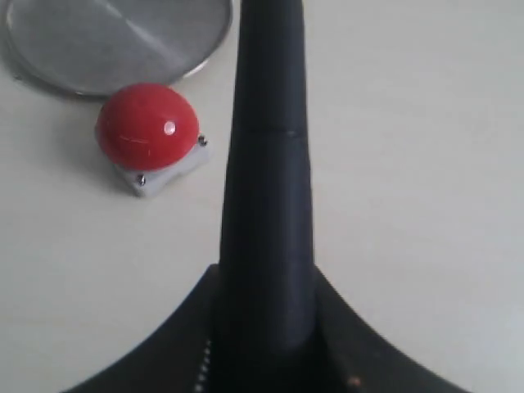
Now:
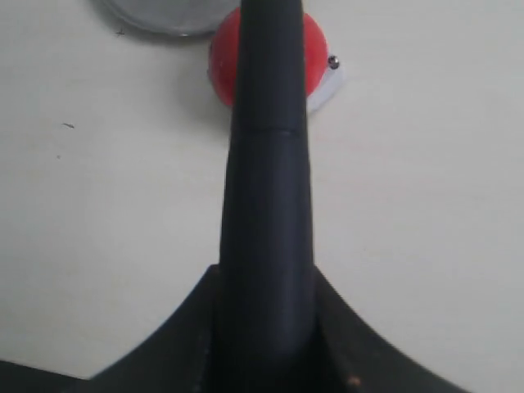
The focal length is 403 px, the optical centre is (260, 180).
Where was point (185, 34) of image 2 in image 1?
[80, 93]
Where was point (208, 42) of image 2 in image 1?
[100, 105]
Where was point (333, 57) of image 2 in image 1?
[202, 137]
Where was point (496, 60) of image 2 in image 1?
[316, 162]
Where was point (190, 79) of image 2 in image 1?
[77, 131]
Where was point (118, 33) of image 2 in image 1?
[16, 77]
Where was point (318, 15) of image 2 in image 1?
[197, 103]
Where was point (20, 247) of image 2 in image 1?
out of view
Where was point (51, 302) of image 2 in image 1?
out of view
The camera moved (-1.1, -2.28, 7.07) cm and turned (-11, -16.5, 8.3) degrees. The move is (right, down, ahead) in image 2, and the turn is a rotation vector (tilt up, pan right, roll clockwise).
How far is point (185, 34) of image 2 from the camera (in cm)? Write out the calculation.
Match in image 1: (80, 93)
Lens distortion: small
Corrected for the turn = (80, 93) rotated by (11, 16.5, -8.3) degrees = (185, 37)
Shift in y = 37 - 34 = 3 px, too small to triangulate
Depth by eye ≈ 37.5 cm
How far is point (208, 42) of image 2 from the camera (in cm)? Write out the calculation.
Match in image 1: (100, 105)
Lens distortion: small
Corrected for the turn = (100, 105) rotated by (11, 16.5, -8.3) degrees = (205, 45)
Shift in x = 205 - 208 = -3 px, too small to triangulate
Depth by eye ≈ 37.4 cm
